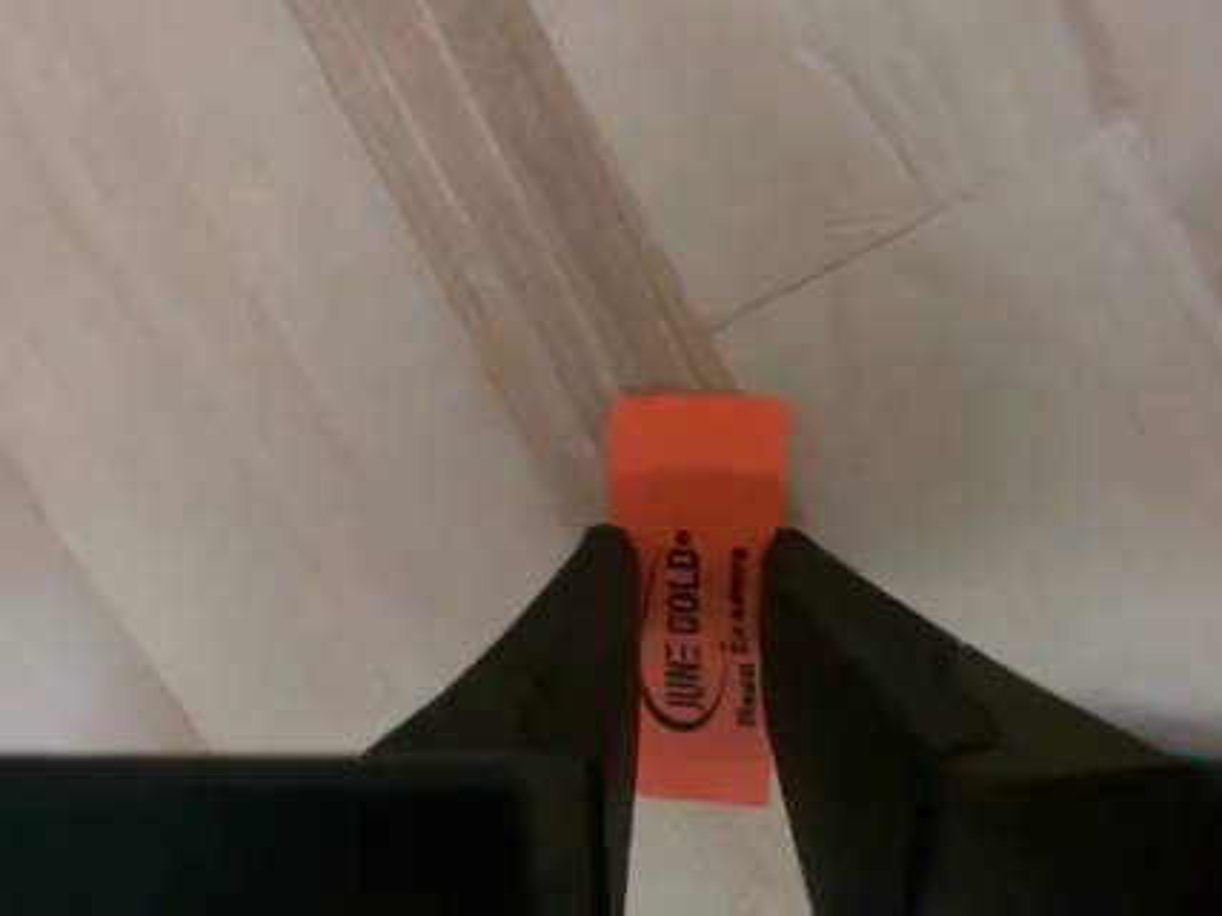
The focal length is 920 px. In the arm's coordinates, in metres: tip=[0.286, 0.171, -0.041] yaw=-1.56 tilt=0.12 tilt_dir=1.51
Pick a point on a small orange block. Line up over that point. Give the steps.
Small orange block: at (702, 505)
Spot straight below the gripper: (688, 562)
Error right in the image: about 0.001 m
Error up in the image: about 0.013 m
Image right, in the arm's axes = (cos(yaw), sin(yaw)) = (cos(-1.56), sin(-1.56)) = (0.011, -1.000)
Image up, in the arm's axes = (-sin(yaw), cos(yaw)) = (1.000, 0.011)
Move = error right * image right + error up * image up = 0.001 * (0.011, -1.000) + 0.013 * (1.000, 0.011) = (0.013, -0.001) m
New position = tip + move = (0.286, 0.171) + (0.013, -0.001) = (0.299, 0.170) m
Length of the move = sqrt(0.013^2 + (-0.001)^2) = 0.013 m
Lined up before the move (within 0.02 m)? 0.013 < 0.02, so yes
